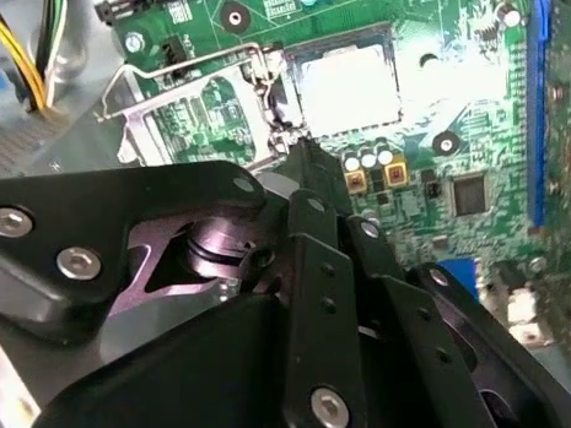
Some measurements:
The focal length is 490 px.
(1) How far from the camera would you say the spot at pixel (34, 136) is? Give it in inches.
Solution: Approximately 6.8 inches
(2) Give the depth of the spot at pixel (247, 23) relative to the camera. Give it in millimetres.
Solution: Approximately 191 millimetres
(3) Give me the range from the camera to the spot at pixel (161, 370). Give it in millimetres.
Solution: Approximately 66 millimetres
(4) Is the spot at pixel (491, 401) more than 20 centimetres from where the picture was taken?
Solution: No
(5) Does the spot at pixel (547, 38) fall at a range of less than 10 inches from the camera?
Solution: Yes
